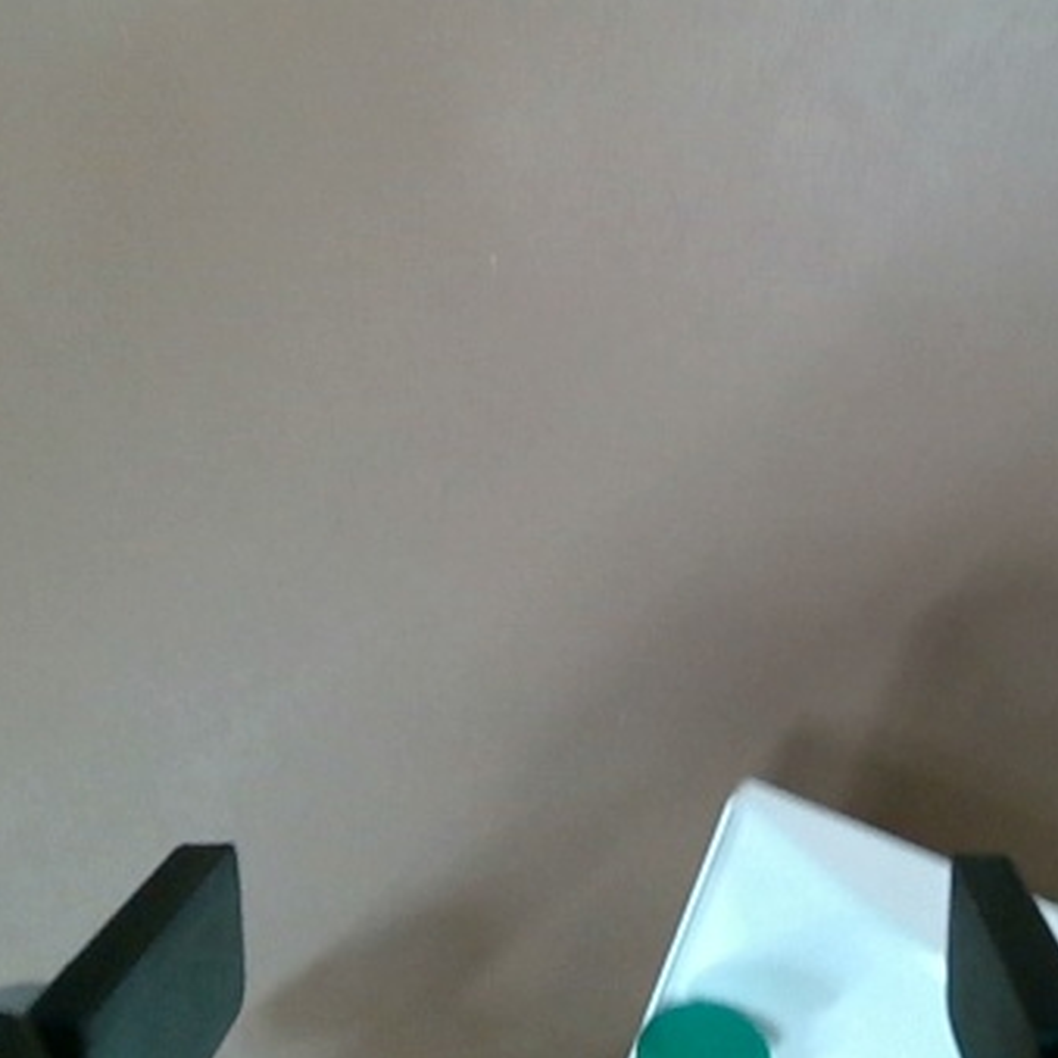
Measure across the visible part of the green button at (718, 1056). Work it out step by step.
Physical span ≈ 3.8 cm
Endpoints: (638, 1056), (769, 1056)
Span in pixels = 769 - 638 = 131 px
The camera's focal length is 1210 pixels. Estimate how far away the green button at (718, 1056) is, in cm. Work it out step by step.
Distance = focal length · physical span / span in pixels = 1210 · 3.8 / 131 = 35.1 cm
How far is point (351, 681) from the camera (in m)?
0.455
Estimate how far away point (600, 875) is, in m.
0.448
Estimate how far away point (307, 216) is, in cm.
42.5
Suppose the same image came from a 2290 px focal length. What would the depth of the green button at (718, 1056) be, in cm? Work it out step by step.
Distance = focal length · physical span / span in pixels = 2290 · 3.8 / 131 = 66.4 cm
